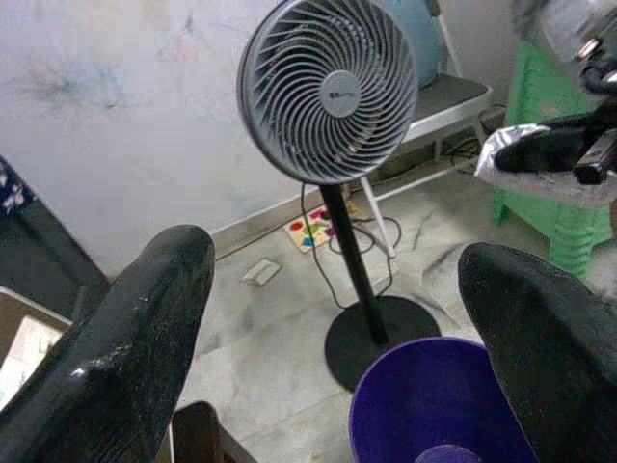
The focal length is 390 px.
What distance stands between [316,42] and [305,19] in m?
0.030

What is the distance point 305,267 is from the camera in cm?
126.0

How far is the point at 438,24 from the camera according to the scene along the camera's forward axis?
1182 millimetres

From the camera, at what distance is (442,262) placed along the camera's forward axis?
44.21 inches

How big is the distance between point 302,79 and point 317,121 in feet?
0.189

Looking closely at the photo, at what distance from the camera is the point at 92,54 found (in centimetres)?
106.3

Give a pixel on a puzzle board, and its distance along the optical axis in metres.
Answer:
(312,231), 1.384 metres

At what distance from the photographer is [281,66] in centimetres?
49.3

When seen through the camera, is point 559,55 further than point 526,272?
Yes

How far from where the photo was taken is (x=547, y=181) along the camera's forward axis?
0.257m

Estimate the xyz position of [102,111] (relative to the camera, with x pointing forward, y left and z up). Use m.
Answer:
(1.143, 0.609, 0.354)

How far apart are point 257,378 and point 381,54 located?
0.808m

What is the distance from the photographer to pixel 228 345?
43.78 inches

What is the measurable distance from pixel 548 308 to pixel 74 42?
1.287 metres

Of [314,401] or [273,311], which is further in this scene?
[273,311]

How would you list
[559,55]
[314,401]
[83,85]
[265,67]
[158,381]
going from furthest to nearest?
[83,85], [314,401], [559,55], [265,67], [158,381]

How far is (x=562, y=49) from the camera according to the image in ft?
2.389

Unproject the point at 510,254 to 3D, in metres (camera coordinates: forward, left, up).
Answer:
(0.087, -0.044, -0.005)
